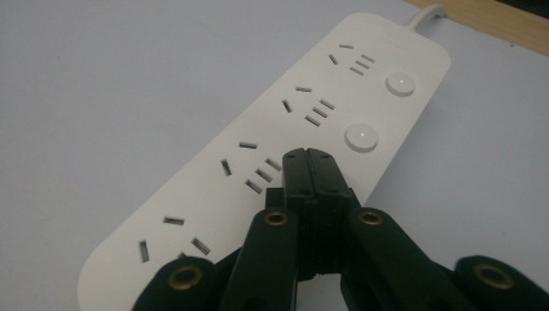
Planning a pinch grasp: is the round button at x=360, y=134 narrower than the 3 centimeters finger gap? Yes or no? yes
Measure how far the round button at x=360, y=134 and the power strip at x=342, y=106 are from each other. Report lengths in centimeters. 1.8 centimeters
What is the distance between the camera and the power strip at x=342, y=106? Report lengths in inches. 5.4 inches
